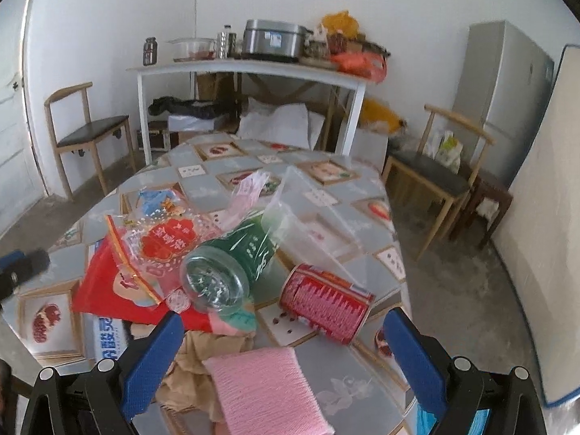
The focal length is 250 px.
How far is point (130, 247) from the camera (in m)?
0.249
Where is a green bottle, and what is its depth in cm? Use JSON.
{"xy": [220, 271], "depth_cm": 21.2}
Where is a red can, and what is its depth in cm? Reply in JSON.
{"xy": [324, 301], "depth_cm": 23.7}
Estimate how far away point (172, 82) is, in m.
1.732
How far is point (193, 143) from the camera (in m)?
0.661
